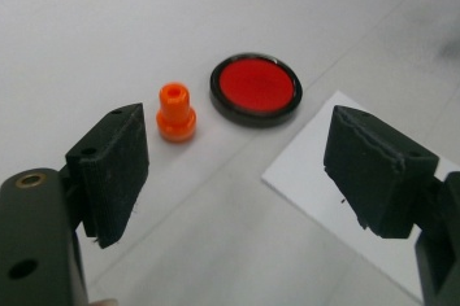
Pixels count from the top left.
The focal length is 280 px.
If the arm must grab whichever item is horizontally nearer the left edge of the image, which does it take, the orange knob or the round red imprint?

the orange knob

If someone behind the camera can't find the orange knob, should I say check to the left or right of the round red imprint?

left

